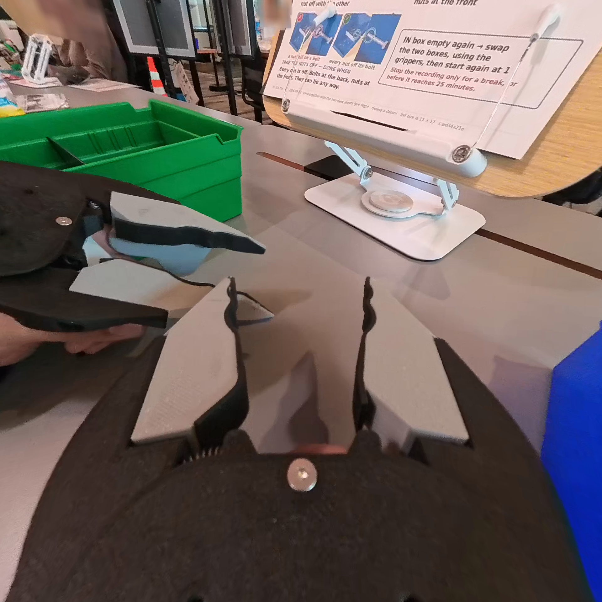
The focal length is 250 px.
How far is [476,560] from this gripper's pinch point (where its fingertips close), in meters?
0.129

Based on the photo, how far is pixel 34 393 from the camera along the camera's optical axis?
0.580 ft

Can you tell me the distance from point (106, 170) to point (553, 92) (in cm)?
33.0

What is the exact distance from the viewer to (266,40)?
2.352 meters

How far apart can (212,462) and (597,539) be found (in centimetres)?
15.0

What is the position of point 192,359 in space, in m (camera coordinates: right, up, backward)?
(-0.035, -0.019, -0.081)

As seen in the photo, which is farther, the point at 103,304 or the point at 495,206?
the point at 495,206

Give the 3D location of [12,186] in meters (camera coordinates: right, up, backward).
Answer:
(-0.139, 0.055, -0.122)

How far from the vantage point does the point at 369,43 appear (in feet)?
0.757

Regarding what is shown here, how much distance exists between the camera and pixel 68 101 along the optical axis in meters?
0.811

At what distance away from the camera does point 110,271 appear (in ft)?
0.406

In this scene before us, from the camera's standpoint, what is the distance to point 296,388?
0.185 metres

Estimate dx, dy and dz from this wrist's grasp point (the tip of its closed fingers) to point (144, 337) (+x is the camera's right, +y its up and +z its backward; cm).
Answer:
(-13.1, -4.4, -5.8)

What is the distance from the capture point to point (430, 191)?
1.362ft

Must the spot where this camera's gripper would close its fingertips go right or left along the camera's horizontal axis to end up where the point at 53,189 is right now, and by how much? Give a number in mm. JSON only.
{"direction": "left", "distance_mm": 128}

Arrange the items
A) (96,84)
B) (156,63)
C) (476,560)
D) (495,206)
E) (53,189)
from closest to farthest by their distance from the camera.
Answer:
(476,560) → (53,189) → (495,206) → (96,84) → (156,63)

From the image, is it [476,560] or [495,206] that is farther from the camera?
[495,206]

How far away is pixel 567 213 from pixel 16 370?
0.660 meters

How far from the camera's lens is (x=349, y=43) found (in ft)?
0.793

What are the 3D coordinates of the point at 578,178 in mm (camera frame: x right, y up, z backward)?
(183, 81, -166)

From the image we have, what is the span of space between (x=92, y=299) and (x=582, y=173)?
0.965 feet

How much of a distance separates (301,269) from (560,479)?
0.235 m

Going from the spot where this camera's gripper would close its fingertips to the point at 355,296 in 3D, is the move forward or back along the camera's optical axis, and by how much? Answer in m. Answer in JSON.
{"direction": "forward", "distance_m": 0.096}

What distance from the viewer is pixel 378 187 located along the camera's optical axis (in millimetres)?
407

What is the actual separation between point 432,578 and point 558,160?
24.4 centimetres

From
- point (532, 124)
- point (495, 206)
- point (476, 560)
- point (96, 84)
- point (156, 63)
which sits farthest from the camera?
point (156, 63)

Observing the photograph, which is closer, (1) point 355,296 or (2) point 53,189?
(2) point 53,189
